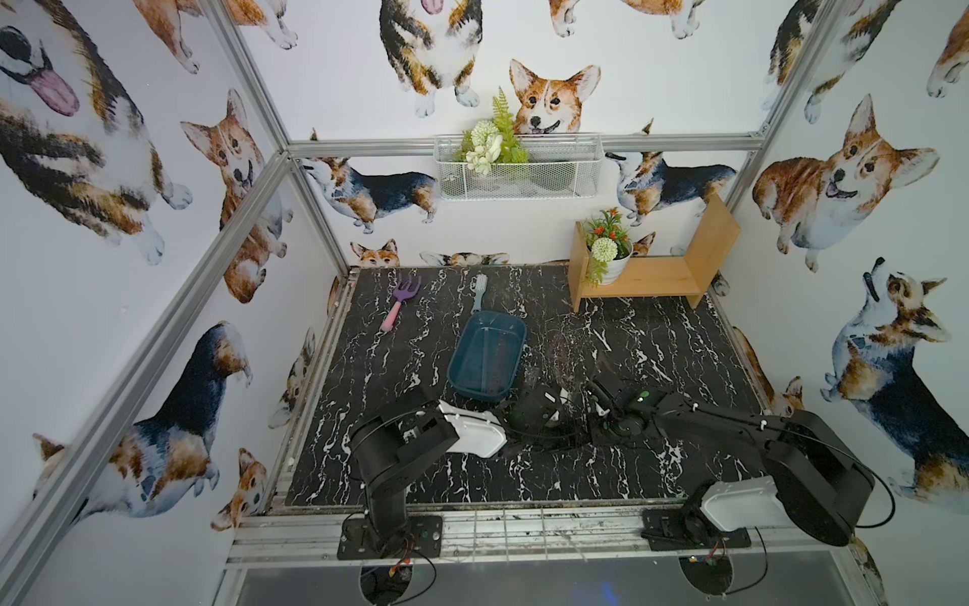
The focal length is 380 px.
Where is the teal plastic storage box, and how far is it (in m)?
(487, 352), 1.029 m
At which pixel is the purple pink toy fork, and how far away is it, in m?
(402, 293), 1.175 m
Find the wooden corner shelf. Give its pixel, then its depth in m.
(715, 233), 0.958 m
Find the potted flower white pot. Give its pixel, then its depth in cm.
(609, 243), 96.1 cm
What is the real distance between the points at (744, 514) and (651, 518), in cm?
23.6
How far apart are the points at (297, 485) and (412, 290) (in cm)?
58.6
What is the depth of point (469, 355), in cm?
101.4
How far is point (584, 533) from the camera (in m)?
0.766
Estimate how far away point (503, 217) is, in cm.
112.5
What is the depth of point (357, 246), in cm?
120.7
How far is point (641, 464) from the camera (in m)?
0.846
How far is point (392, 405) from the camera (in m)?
0.512
